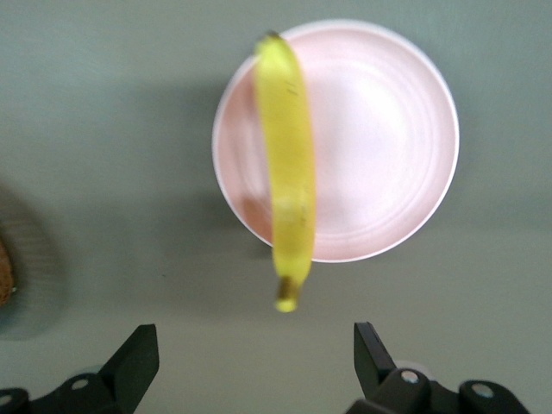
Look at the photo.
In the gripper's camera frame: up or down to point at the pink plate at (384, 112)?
up
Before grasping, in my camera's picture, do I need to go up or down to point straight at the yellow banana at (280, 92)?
up
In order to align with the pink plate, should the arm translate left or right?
right
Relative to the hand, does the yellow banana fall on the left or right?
right
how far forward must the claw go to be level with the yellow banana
10.9 cm
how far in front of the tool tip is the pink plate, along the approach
12.1 cm
